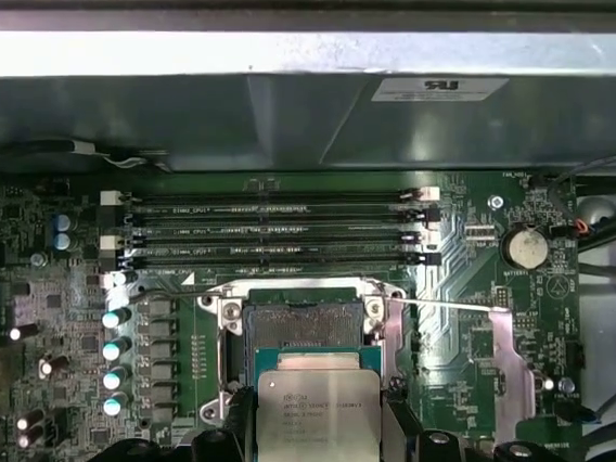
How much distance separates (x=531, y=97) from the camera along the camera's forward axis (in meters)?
0.115

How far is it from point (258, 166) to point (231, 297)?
65 millimetres

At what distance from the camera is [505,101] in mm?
119

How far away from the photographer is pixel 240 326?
0.209 metres

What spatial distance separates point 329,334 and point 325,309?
0.012 metres

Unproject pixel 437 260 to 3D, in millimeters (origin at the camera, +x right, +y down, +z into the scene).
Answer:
(61, 14, 203)

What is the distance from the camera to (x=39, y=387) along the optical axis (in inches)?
7.99

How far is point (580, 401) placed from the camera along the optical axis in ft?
0.729

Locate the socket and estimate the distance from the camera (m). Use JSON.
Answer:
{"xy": [305, 319], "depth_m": 0.211}

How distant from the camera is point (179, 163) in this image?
0.198 meters

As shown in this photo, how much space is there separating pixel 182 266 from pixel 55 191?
7.3 centimetres

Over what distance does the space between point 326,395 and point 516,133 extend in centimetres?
11.5

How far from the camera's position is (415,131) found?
15.1 cm

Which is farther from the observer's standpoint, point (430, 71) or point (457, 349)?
point (457, 349)

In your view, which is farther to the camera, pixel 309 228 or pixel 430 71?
pixel 309 228

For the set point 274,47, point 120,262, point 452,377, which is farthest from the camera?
point 452,377

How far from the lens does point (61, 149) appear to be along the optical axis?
0.517 ft

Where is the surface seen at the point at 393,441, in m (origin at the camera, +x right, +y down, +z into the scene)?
(0.026, 0.064, 0.129)
